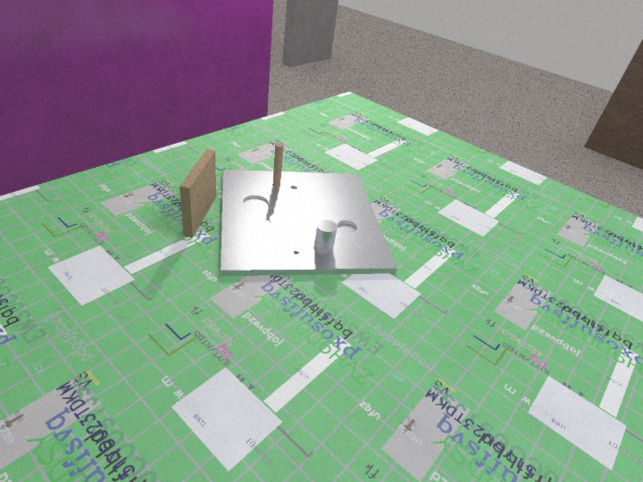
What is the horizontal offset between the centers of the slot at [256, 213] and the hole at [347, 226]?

Around 113mm

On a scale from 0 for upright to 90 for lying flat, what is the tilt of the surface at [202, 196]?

Around 0°

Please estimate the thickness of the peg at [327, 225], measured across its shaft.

Around 23mm

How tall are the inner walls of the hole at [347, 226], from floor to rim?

Around 5mm

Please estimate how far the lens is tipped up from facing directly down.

Around 52°

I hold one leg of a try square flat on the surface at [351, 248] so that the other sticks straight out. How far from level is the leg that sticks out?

Around 90°

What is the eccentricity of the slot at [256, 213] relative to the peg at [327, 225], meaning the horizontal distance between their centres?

Around 99mm

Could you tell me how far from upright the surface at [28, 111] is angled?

Around 0°

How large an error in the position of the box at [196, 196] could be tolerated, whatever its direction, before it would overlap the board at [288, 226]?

Around 7mm

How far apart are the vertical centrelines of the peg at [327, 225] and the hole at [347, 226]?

Around 57mm

